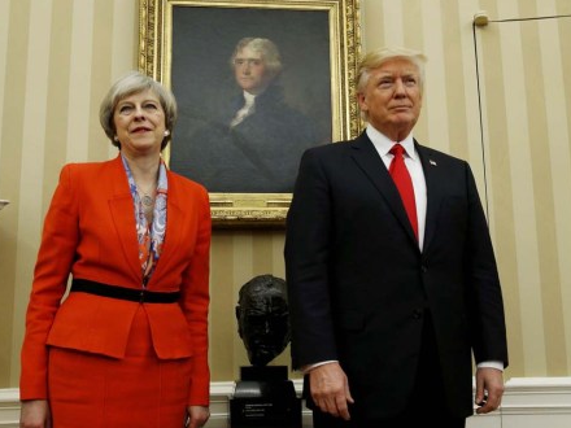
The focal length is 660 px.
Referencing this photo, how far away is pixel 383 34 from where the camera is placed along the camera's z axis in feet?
9.29

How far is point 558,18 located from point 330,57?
3.41ft

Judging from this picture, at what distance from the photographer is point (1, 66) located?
2.63 metres

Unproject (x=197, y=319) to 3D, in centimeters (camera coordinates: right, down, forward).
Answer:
(-24, 30, 183)

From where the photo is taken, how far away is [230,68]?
8.86 feet

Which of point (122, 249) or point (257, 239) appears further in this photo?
point (257, 239)

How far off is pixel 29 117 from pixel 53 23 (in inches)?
16.1

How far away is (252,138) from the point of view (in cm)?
265

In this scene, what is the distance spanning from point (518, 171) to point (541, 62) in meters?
0.50

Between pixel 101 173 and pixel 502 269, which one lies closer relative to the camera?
pixel 101 173

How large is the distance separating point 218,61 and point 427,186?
130cm

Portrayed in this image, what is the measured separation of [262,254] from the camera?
2.61 meters

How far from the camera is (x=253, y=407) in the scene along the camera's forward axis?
2040 millimetres

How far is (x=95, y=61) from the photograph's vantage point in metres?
2.67

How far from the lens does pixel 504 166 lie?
9.07ft

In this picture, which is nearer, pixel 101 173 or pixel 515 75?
pixel 101 173

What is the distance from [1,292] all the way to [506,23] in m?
2.36

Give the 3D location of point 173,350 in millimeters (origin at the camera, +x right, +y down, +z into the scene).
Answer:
(-285, 348, 1662)

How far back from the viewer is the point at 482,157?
9.05 feet

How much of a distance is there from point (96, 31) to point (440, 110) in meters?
1.46

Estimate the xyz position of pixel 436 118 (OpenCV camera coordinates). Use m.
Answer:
(0.64, -0.40, 2.77)
